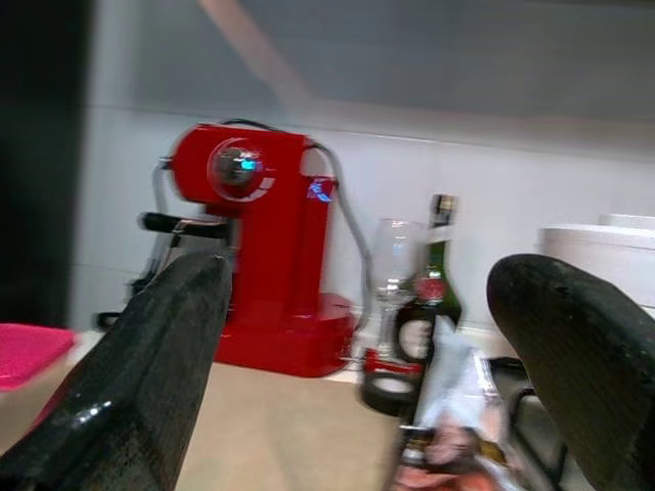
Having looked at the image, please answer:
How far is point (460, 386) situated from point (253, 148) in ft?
1.07

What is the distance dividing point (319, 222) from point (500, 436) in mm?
300

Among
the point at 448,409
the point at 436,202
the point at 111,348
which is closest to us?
the point at 111,348

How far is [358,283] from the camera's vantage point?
24.87 inches

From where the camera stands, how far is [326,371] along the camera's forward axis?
0.49m

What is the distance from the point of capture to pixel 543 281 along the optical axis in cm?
8.0

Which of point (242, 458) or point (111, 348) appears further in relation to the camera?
point (242, 458)

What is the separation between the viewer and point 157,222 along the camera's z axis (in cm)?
58.4

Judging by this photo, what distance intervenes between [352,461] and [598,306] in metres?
0.30

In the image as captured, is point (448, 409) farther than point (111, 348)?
Yes

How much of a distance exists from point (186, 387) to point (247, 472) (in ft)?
0.86

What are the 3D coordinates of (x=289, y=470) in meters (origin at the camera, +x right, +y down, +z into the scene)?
(-0.028, 0.167, 0.300)

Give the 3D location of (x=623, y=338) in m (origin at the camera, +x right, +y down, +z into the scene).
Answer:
(0.045, 0.015, 0.062)

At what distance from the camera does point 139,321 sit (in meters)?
0.07

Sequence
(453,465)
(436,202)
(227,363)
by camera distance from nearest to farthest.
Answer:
(453,465)
(227,363)
(436,202)

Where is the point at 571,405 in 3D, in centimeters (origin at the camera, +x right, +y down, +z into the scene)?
(4.3, 2.9, 7.3)

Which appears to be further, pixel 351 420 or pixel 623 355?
pixel 351 420

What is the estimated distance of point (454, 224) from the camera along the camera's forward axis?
0.61 metres

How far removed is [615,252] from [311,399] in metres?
0.34

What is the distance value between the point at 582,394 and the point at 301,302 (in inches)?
17.22

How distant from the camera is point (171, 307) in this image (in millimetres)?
69

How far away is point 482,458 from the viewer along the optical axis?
0.822ft

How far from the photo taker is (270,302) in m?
0.48
